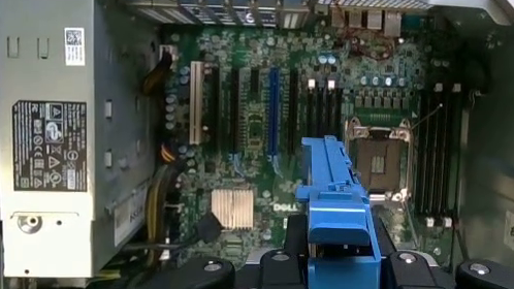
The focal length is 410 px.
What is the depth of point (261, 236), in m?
0.451
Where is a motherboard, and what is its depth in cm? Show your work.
Pixel: (363, 78)
Opposite edges: (164, 137), (456, 136)
Size in pixels = sqrt((456 - 164)^2 + (137 - 136)^2) = 292 px
Real size: about 31.8 cm
Depth = focal length * real size / size in pixels = 410 * 31.8 / 292 = 44.7 cm
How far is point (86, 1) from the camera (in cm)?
27.6
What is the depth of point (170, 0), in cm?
31.4
